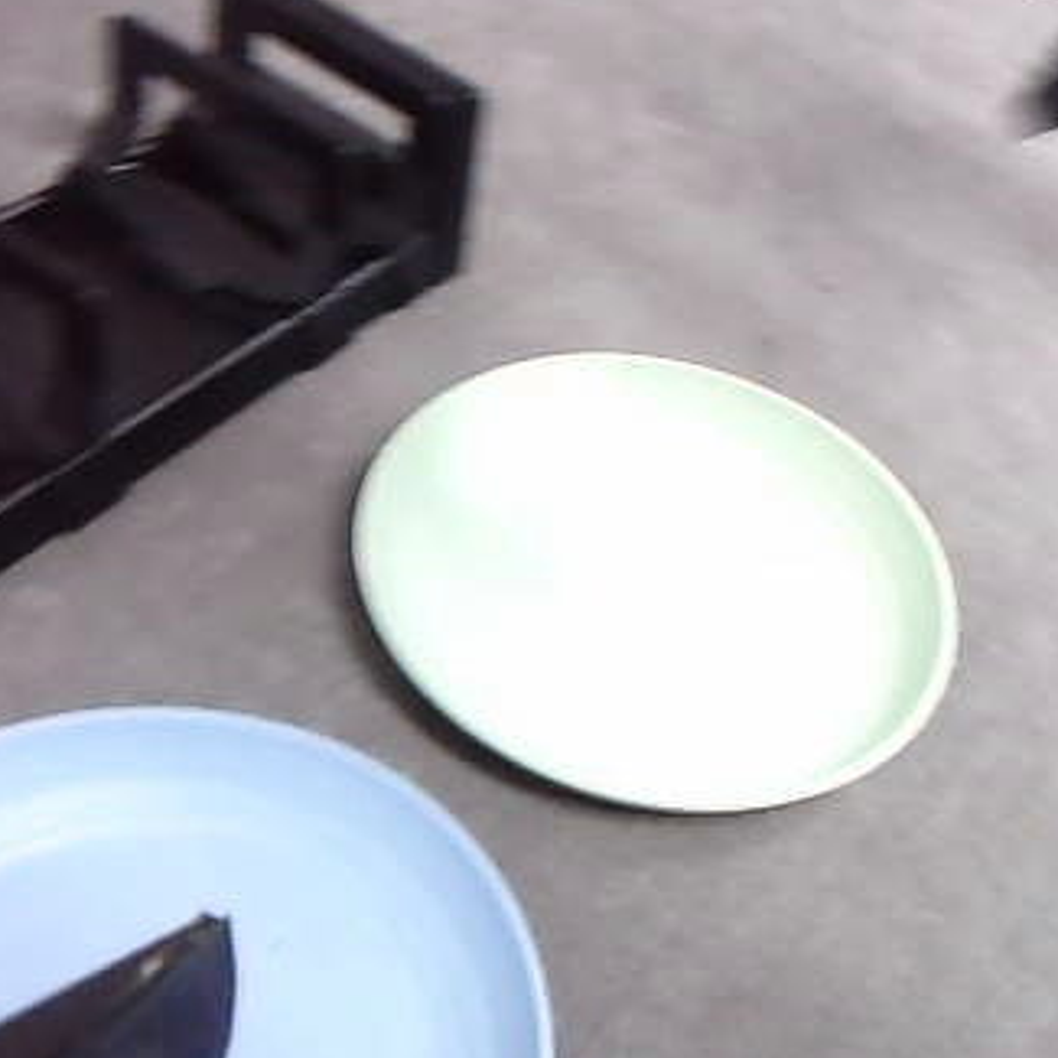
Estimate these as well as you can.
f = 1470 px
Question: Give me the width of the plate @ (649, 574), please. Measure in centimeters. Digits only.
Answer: 20.5

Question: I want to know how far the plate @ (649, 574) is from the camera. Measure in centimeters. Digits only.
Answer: 51.3

